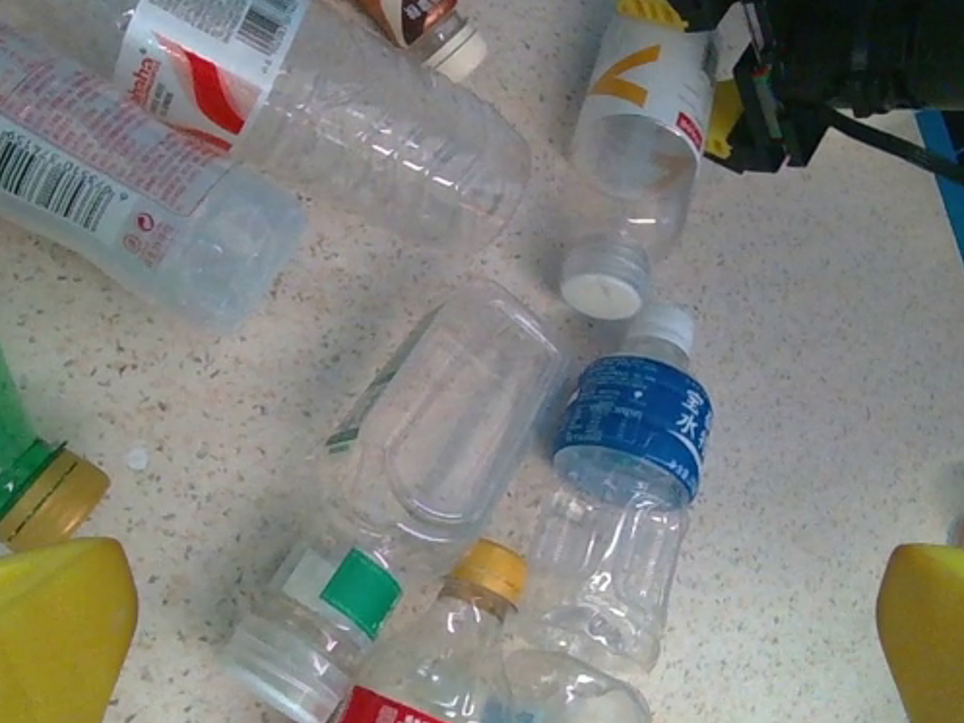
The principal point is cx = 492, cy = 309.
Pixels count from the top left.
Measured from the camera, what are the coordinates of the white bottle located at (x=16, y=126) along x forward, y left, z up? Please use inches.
(8.7, 5.5, 2.1)
